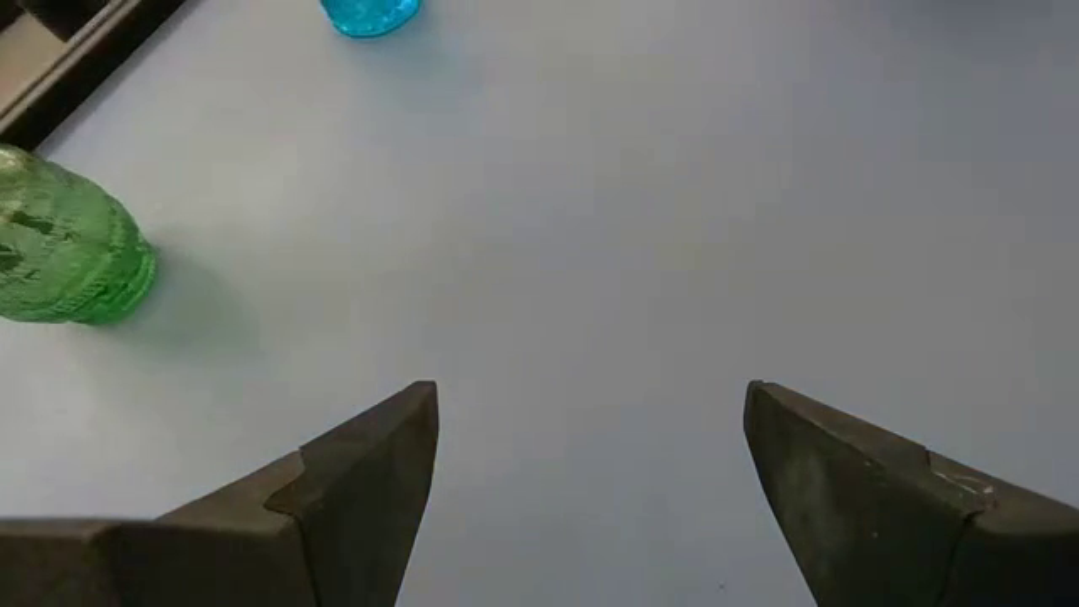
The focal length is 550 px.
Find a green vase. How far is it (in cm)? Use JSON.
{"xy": [76, 253], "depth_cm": 24.2}
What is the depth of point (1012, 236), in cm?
22.4
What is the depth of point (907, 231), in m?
0.232
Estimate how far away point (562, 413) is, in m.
0.226
